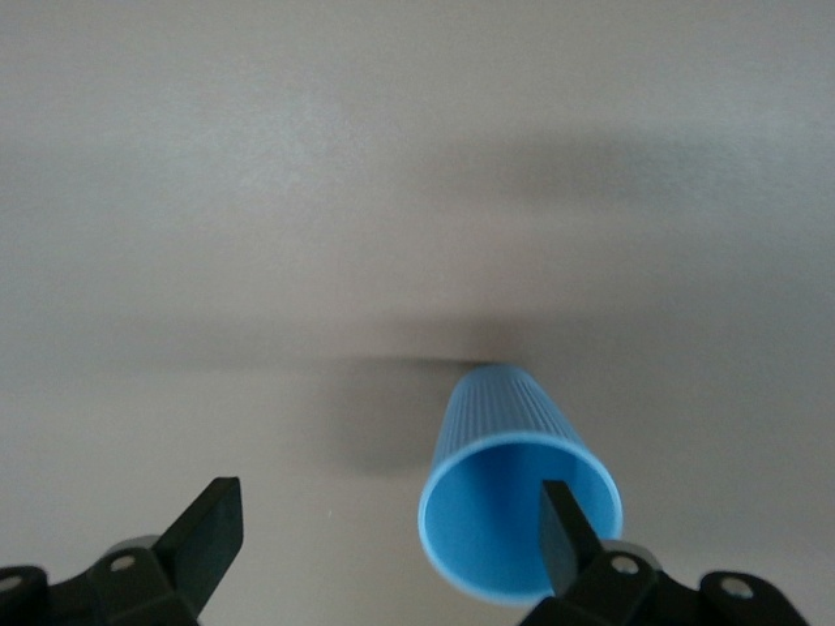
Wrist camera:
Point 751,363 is 0 mm above the table.
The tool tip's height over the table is 138 mm.
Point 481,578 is 126 mm above the table.
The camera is 276 mm above the table.
